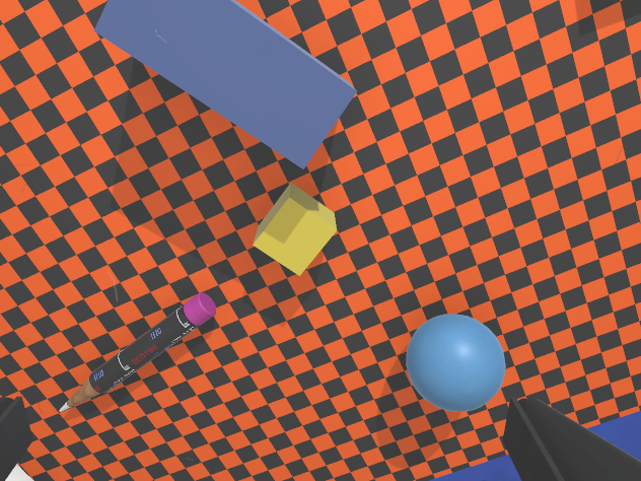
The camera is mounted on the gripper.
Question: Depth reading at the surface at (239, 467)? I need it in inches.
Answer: 14.4 inches.

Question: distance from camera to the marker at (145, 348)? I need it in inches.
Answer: 12.0 inches.

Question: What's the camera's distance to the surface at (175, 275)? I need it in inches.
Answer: 12.0 inches.

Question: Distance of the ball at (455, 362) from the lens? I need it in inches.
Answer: 10.7 inches.

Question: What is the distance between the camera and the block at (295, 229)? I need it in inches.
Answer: 10.4 inches.

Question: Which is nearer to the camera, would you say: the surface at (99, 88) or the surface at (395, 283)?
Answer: The surface at (99, 88).

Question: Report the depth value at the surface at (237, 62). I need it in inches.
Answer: 8.1 inches.

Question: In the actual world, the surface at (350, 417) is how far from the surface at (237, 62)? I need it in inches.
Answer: 9.9 inches.

